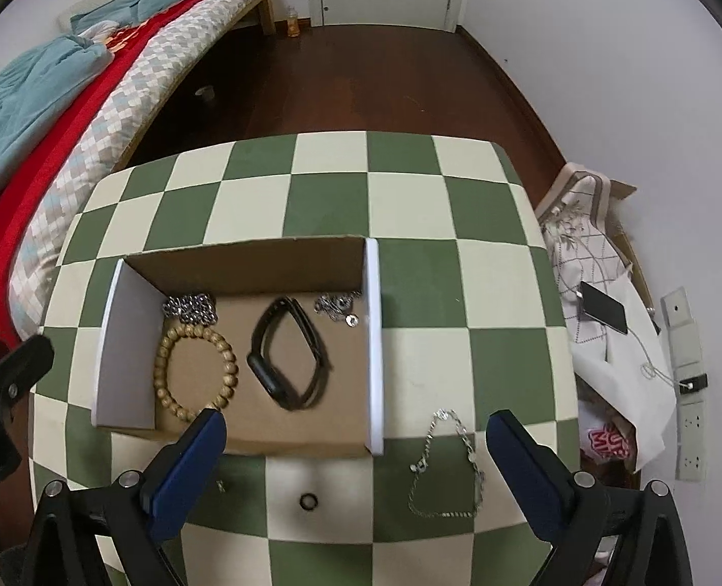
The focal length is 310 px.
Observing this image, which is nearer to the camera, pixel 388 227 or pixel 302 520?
pixel 302 520

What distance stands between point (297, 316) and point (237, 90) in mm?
1380

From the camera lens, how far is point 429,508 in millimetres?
176

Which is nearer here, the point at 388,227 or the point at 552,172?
the point at 388,227

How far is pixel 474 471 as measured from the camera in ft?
0.613

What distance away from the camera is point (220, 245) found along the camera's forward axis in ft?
0.575

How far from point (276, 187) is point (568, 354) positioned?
0.306 meters

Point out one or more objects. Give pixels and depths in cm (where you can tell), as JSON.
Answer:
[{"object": "tabletop", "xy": [424, 221], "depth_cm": 26.9}, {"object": "box", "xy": [373, 343], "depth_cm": 15.2}, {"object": "silver chain", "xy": [447, 467]}]

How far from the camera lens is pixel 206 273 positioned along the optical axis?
0.665ft

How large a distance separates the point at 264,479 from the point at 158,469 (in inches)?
5.72

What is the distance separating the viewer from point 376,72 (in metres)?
1.156

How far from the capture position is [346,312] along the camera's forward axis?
0.230 meters

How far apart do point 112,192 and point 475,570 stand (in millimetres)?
549

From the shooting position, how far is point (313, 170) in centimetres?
29.2

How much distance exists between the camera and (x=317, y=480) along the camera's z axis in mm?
184

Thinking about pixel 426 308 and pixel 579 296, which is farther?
pixel 579 296

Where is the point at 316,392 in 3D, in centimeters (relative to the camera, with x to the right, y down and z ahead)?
(-3.1, 6.9, 20.8)

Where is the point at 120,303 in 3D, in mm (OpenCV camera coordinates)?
(-165, 3, 169)
